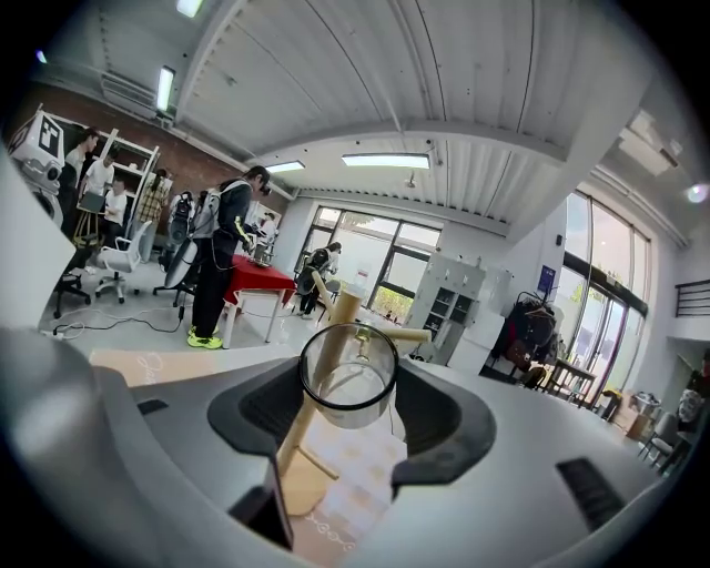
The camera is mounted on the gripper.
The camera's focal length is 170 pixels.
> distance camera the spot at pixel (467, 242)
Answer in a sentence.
Relative to the camera, the spot at pixel (467, 242) sits at a depth of 2.65 m.
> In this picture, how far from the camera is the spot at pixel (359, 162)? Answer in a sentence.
From the viewpoint of this photo, the spot at pixel (359, 162) is 1.99 m away.
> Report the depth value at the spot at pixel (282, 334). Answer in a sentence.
The spot at pixel (282, 334) appears at a camera distance of 2.08 m.
